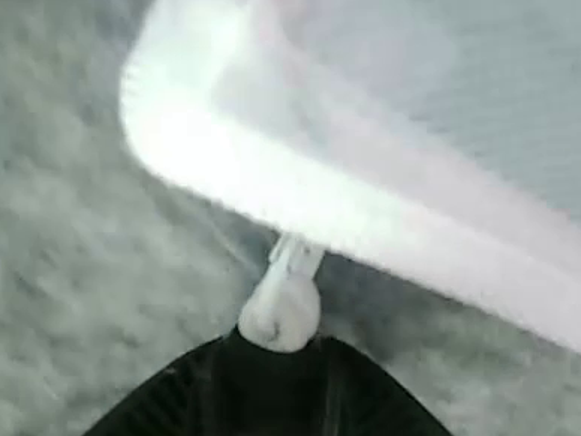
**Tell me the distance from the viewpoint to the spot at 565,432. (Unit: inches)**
5.8 inches

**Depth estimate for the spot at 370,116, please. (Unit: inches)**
4.3 inches

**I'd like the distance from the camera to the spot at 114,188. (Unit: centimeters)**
12.2 centimeters

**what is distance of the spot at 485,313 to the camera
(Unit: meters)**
0.131 meters

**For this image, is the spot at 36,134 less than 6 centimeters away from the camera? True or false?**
false

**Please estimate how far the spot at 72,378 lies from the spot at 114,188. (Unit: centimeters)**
5.4 centimeters

